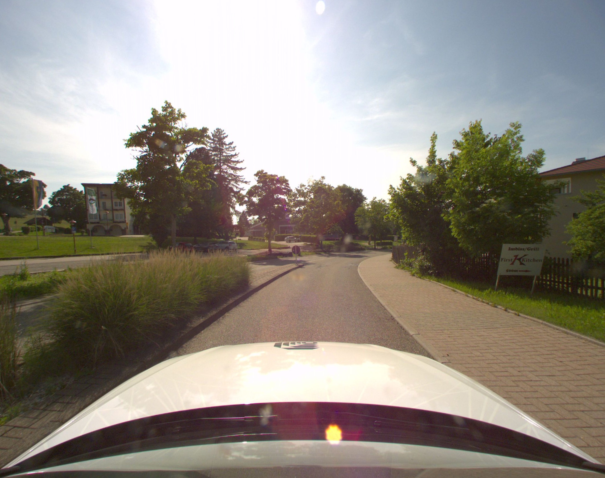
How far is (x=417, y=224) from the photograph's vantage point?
1118cm

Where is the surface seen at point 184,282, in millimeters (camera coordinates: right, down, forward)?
(-2072, 746, 4553)

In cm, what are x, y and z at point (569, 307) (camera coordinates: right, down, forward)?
(493, 125, 511)

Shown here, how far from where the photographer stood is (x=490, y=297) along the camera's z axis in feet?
20.3

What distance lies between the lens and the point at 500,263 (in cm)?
684

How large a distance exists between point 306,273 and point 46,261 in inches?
885

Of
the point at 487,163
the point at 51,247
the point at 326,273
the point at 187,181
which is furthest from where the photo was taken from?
the point at 51,247

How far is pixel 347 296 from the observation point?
24.9ft

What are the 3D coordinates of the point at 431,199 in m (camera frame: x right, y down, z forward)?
(5.07, -1.55, 10.75)

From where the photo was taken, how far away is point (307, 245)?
6133 cm

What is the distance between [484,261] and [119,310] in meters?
11.0

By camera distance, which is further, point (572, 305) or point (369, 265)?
point (369, 265)

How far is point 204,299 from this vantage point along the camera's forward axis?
551 centimetres

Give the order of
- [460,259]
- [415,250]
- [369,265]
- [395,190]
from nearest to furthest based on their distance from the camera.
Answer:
[460,259]
[395,190]
[415,250]
[369,265]

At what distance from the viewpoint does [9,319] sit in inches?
100

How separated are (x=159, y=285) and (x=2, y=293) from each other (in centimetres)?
161

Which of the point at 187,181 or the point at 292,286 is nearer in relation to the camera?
the point at 292,286

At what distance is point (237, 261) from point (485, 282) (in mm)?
8091

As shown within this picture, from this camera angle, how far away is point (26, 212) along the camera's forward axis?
6772 centimetres

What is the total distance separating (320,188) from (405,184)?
31.7 m

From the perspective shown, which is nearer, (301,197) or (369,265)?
(369,265)

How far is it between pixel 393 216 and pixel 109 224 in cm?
7080

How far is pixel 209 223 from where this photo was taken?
40.8 m
